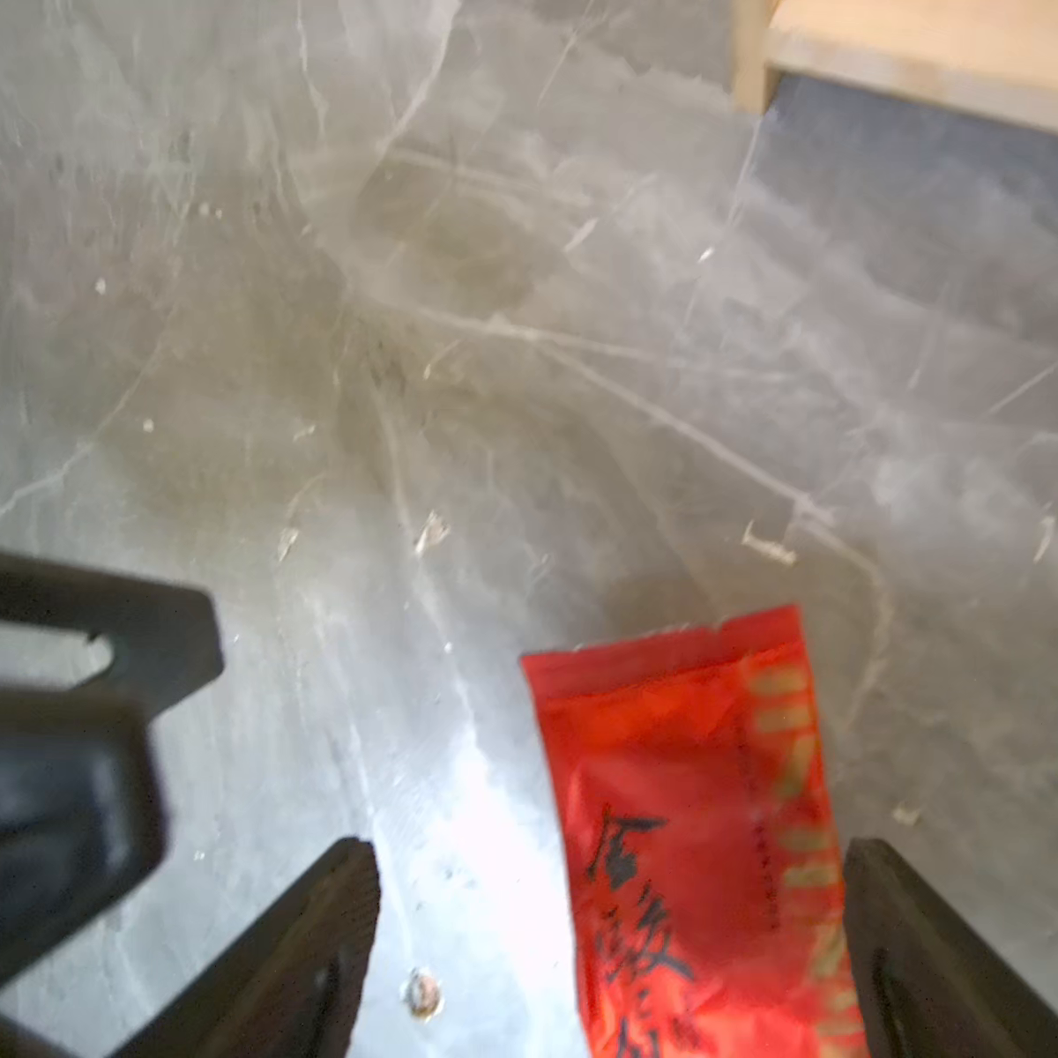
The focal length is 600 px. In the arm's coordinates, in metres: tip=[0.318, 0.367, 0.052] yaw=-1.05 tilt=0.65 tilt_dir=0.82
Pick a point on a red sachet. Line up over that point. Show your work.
Red sachet: pixel (678, 718)
Spot straight below the gripper: (623, 834)
Offset right in the image ≈ 0.011 m
Offset up in the image ≈ 0.021 m
Image right, in the arm's axes = (cos(yaw), sin(yaw)) = (cos(-1.05), sin(-1.05)) = (0.498, -0.867)
Image up, in the arm's axes = (-sin(yaw), cos(yaw)) = (0.867, 0.498)
Move = offset right × image right + offset up × image up = 0.011 × (0.498, -0.867) + 0.021 × (0.867, 0.498) = (0.024, 0.001) m
Goal = tip + move = (0.318, 0.367) + (0.024, 0.001) = (0.342, 0.368) m
Length of the move = √(0.024² + 0.001²) = 0.024 m
Lined up before moving (within 0.02 m)? 0.024 ≥ 0.02, so no
